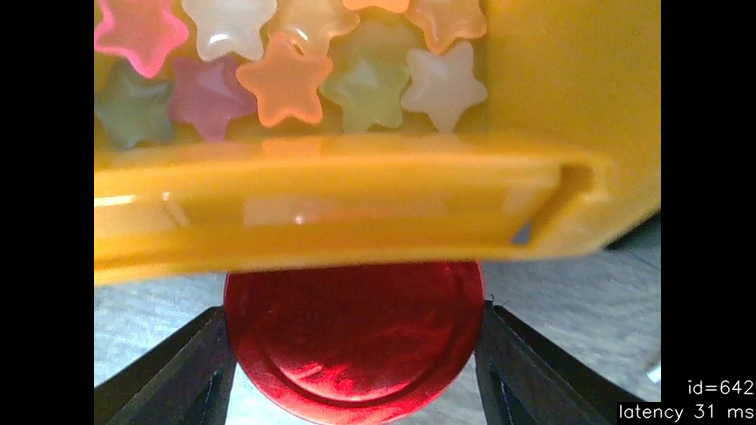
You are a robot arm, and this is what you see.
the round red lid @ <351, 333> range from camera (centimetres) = 9
